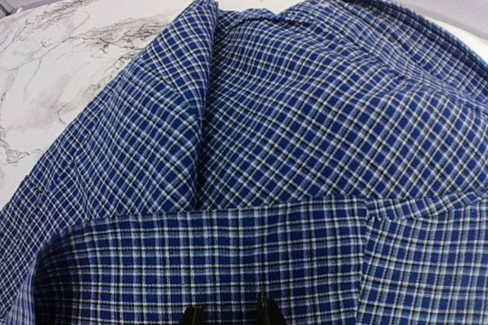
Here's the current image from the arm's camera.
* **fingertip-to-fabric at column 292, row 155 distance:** 0.071 m
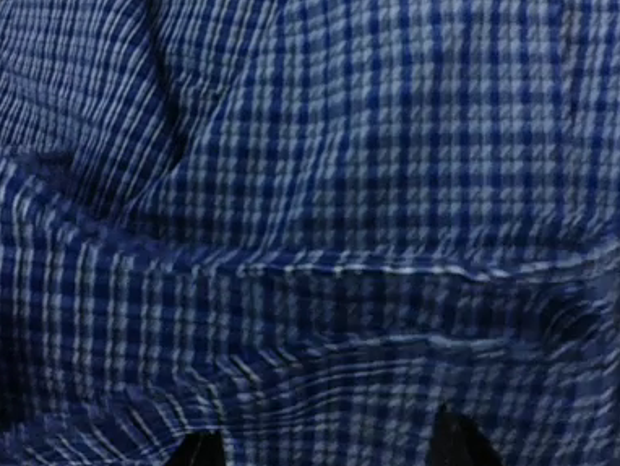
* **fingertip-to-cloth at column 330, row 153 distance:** 0.067 m
